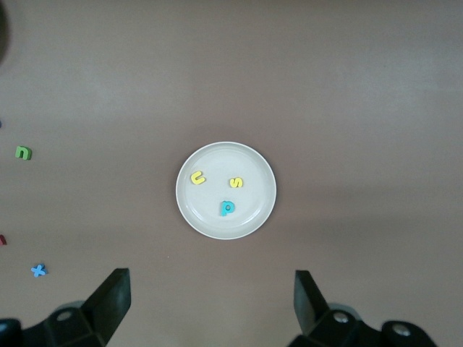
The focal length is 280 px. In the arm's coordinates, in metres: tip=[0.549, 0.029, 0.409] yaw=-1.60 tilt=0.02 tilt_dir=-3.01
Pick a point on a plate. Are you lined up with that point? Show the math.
Plate: at (226, 188)
Spot straight below the gripper: (225, 177)
Offset right in the picture ≈ 0.002 m
Offset up in the picture ≈ -0.023 m
Picture right, in the arm's axes = (cos(yaw), sin(yaw)) = (cos(-1.60), sin(-1.60)) = (-0.029, -1.000)
Picture up, in the arm's axes = (-sin(yaw), cos(yaw)) = (1.000, -0.029)
Move = offset right * picture right + offset up * picture up = 0.002 * (-0.029, -1.000) + (-0.023) * (1.000, -0.029) = (-0.023, -0.001) m
New position = tip + move = (0.549, 0.029) + (-0.023, -0.001) = (0.526, 0.028) m
Distance to move = sqrt((-0.023)^2 + (-0.001)^2) = 0.023 m
Lined up (within 0.02 m)? 0.023 >= 0.02, so no
